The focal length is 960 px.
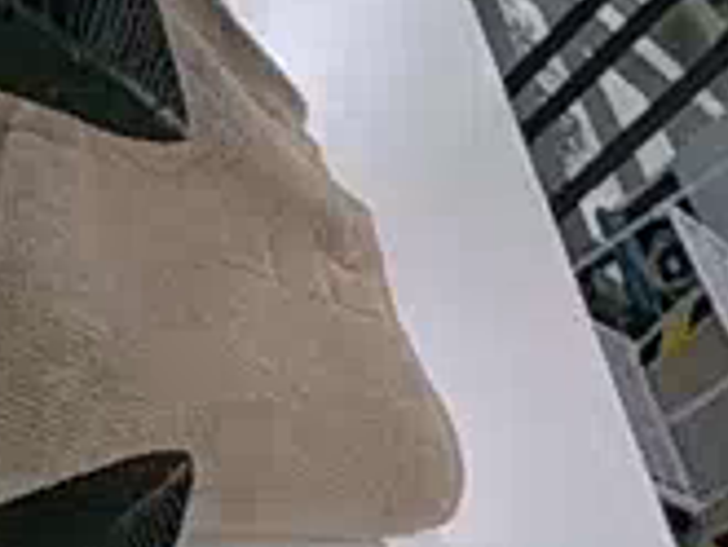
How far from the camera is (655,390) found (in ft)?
8.193

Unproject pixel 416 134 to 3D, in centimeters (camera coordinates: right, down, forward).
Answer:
(3.9, -9.5, 66.4)

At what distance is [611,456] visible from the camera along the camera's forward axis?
53.4 cm

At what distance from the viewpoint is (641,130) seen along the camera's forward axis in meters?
2.228

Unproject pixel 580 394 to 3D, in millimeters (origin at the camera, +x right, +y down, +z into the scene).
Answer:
(130, 73, 561)

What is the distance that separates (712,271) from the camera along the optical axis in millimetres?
2091

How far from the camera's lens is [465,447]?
0.457 meters

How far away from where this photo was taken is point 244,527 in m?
0.339

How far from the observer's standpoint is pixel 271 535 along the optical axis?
1.140 ft

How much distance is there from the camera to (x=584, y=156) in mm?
3720

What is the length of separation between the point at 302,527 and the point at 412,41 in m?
0.499

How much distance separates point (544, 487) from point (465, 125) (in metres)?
0.333

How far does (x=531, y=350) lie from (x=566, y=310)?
0.076 metres

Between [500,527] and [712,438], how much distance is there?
200.1 cm

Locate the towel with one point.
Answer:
[183, 315]
